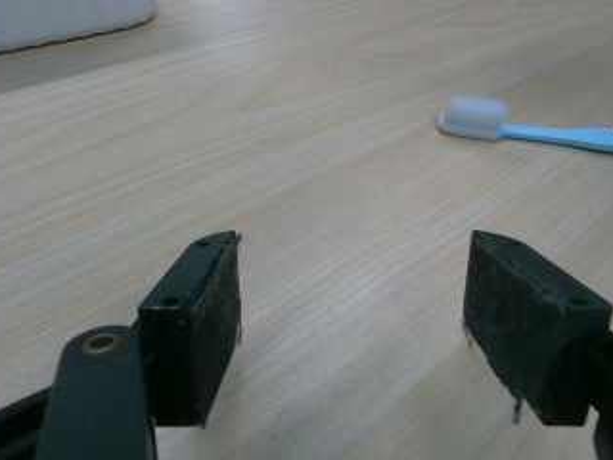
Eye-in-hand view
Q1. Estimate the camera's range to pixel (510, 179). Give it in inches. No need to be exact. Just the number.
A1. 7

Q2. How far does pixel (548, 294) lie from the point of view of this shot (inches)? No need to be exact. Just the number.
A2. 3

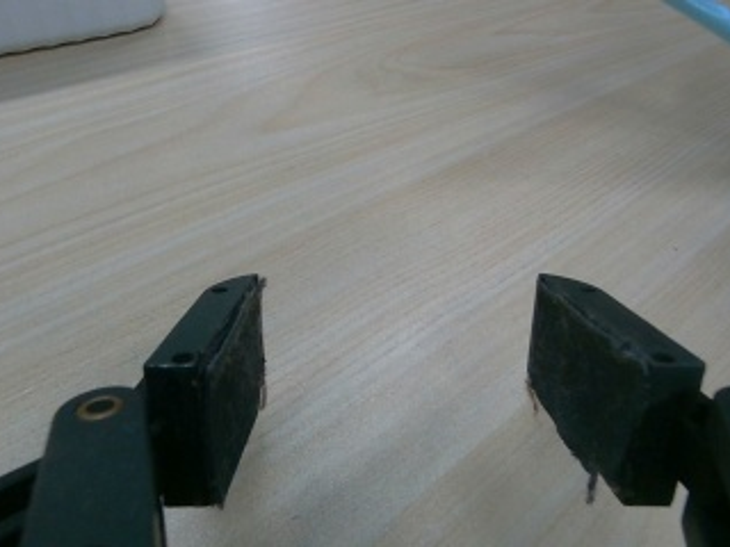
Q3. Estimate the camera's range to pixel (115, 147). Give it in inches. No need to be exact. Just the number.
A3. 7

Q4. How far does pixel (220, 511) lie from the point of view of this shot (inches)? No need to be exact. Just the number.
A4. 4

